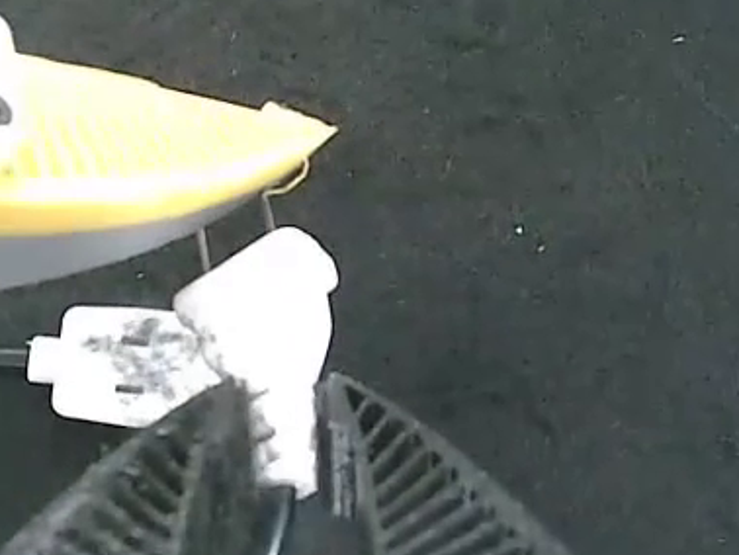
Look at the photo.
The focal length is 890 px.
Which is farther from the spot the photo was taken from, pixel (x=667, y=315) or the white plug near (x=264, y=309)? Pixel (x=667, y=315) is farther.
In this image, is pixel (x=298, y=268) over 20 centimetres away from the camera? Nope.
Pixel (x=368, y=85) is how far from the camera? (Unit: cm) 26.5 centimetres from the camera.
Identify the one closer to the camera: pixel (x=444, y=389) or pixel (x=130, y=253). Pixel (x=130, y=253) is the nearer one.
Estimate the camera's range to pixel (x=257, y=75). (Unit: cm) I'd say 25.7 centimetres.
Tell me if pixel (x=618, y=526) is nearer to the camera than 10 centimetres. Nope.
